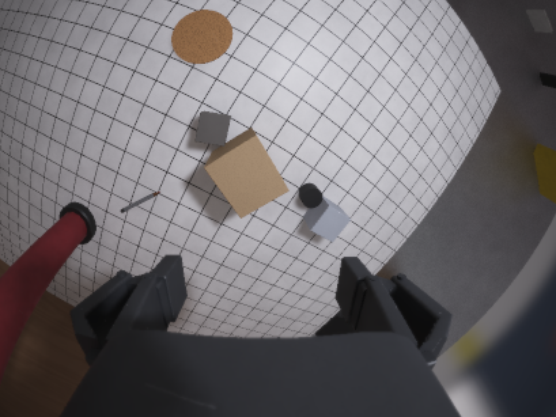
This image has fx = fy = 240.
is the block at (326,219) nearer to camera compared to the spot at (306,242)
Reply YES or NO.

YES

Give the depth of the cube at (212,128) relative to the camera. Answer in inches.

12.1in

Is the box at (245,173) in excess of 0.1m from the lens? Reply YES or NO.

YES

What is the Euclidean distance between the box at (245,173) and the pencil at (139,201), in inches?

8.6in

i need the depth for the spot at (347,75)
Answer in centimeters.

34.0cm

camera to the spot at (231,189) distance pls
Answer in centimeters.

29.3cm

